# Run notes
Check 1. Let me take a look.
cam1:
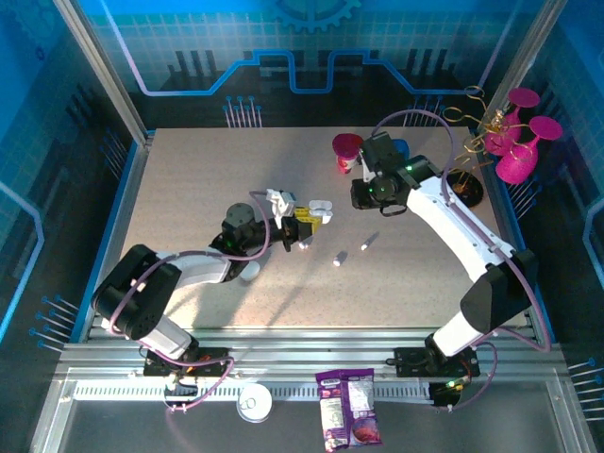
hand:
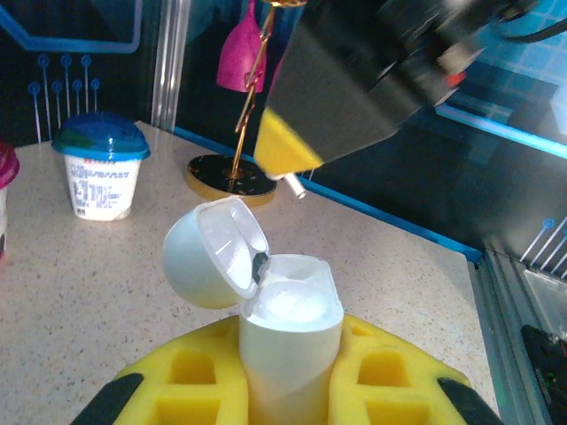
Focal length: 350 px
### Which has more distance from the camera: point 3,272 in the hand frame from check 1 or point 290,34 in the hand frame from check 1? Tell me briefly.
Point 290,34 in the hand frame from check 1, by depth.

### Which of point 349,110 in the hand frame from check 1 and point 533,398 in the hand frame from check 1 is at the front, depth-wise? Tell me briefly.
Closer: point 349,110 in the hand frame from check 1

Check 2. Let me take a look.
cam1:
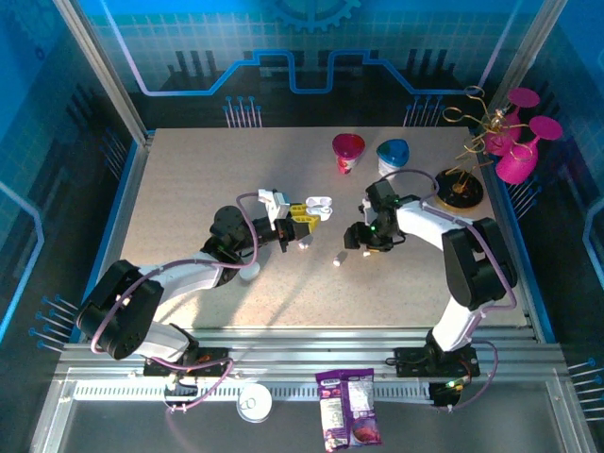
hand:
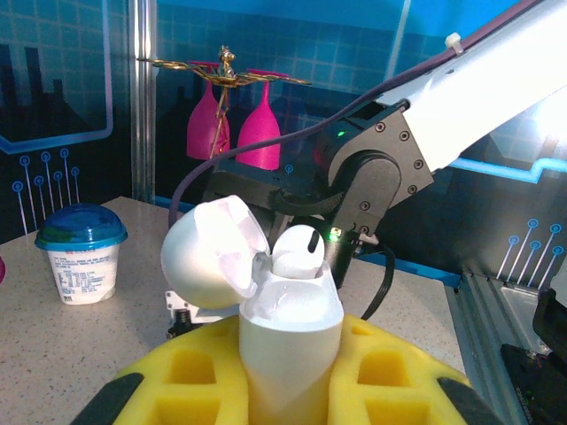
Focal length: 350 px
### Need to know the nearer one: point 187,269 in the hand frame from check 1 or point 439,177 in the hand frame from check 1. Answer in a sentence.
That's point 187,269 in the hand frame from check 1.

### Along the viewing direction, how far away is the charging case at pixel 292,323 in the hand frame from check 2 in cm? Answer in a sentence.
I'd say 6.2 cm.

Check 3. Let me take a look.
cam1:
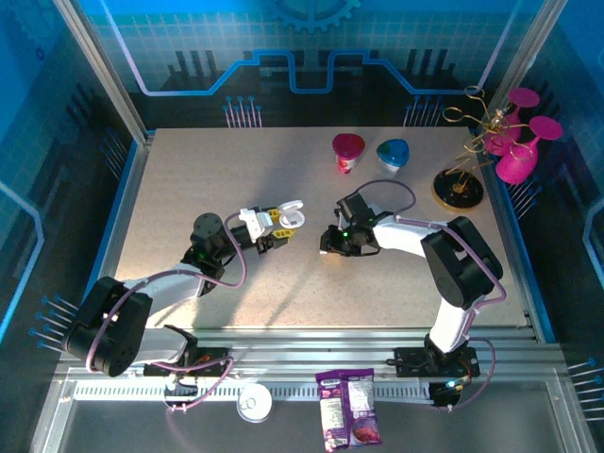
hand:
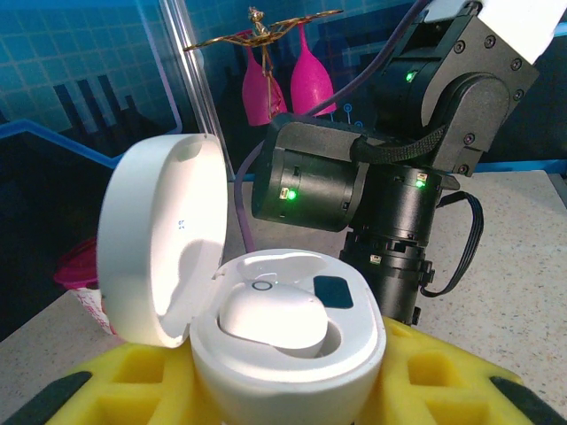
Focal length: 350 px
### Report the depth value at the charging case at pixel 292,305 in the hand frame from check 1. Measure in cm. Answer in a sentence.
The charging case at pixel 292,305 in the hand frame from check 1 sits about 6.8 cm away.

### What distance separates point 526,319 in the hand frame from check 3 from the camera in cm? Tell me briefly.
Roughly 32.6 cm from the viewpoint.

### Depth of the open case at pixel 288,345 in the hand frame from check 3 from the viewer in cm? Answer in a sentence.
It's 7.0 cm away.

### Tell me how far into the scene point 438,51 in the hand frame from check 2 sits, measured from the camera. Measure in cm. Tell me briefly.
Approximately 57.5 cm.

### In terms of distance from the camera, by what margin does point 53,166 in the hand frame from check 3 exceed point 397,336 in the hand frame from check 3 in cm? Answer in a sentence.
Point 53,166 in the hand frame from check 3 is farther by 45.8 cm.

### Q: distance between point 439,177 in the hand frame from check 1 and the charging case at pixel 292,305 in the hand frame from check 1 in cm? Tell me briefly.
Roughly 64.0 cm.

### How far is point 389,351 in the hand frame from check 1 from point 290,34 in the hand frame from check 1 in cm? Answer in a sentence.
That's roughly 66.4 cm.

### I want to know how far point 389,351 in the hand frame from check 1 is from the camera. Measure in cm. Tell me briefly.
Estimated at 7.1 cm.

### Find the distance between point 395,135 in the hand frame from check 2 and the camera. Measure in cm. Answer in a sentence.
Its depth is about 22.0 cm.

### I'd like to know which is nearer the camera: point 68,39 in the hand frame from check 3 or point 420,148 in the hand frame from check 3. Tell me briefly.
Point 420,148 in the hand frame from check 3, it seems.

